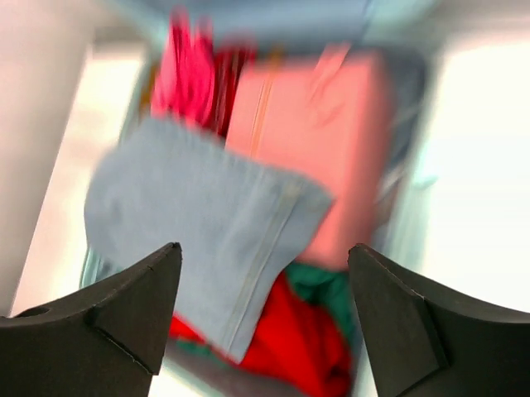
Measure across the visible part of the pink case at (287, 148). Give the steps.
Real size ~ 16.0 cm
Edge pixels: (227, 137), (383, 166)
Apparent size = sqrt((383 - 227)**2 + (166 - 137)**2) = 159 px
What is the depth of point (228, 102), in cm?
36.5
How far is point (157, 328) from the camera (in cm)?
11.5
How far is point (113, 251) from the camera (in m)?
0.386
